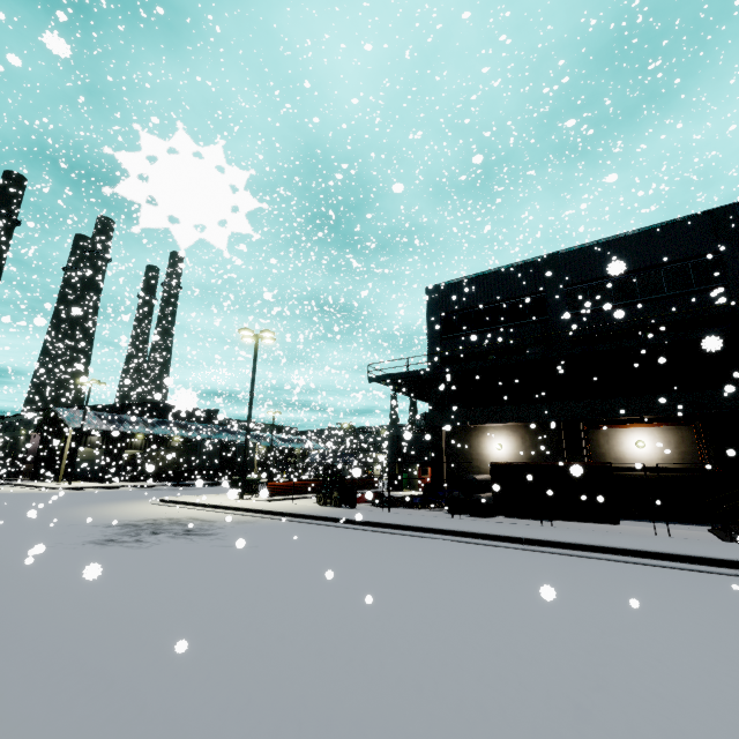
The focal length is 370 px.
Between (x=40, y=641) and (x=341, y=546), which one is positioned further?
(x=341, y=546)

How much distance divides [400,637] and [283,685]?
1668mm

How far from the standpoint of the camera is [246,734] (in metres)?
2.97

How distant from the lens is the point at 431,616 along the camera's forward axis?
5.45m

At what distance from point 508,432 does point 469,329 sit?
7341 millimetres

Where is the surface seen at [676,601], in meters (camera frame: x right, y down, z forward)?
(5.19, 3.92, 6.26)

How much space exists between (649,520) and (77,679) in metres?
19.5

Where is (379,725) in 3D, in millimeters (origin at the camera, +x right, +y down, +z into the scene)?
(82, 2975, 3086)

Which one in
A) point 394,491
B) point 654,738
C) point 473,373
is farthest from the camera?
point 394,491

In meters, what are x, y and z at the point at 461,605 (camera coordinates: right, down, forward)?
(1.46, 3.75, 5.88)

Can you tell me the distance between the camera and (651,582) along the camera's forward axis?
729 centimetres

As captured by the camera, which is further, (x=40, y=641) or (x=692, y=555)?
(x=692, y=555)

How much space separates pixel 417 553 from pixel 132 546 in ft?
24.7

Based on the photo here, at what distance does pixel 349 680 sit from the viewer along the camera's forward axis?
3734 millimetres

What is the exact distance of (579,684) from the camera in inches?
149

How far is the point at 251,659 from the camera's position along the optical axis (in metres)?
4.13

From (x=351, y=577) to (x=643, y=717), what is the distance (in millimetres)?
5025

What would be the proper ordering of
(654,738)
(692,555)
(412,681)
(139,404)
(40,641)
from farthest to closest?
(139,404) → (692,555) → (40,641) → (412,681) → (654,738)

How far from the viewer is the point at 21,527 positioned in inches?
497

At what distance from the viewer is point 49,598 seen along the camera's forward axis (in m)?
5.95

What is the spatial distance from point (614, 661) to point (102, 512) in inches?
785

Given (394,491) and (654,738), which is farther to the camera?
(394,491)

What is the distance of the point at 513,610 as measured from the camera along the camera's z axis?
225 inches
